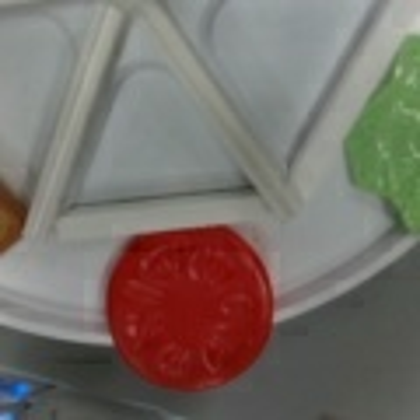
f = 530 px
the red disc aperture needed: 2.4 inches
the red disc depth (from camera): 8.0 inches
